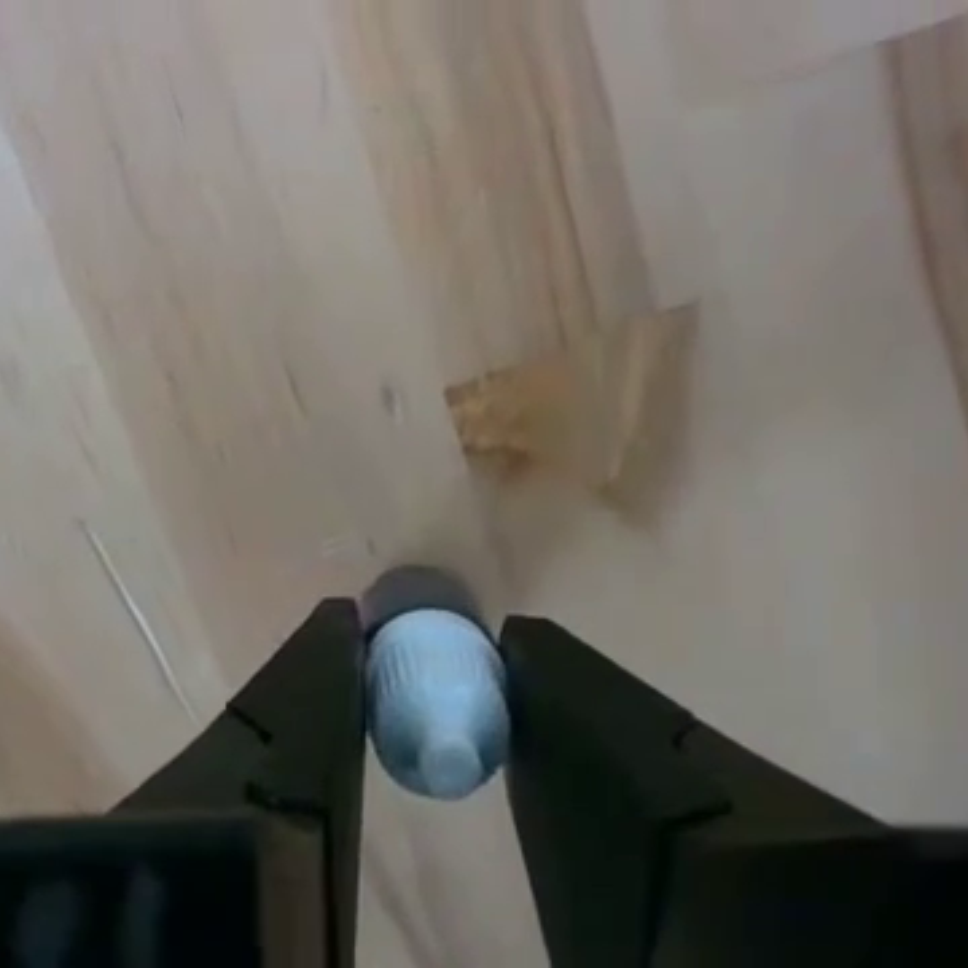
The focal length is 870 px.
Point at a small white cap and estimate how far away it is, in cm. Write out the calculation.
Location: (436, 668)
Edge pixels: (432, 611), (442, 796)
Apparent span = sqrt((442 - 432)^2 + (796 - 611)^2) = 185 px
Actual span ≈ 2.2 cm
Depth = focal length * actual span / apparent span = 870 * 2.2 / 185 = 10.3 cm
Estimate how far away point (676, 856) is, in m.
0.063
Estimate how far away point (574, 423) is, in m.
0.130
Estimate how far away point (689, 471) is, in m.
0.134
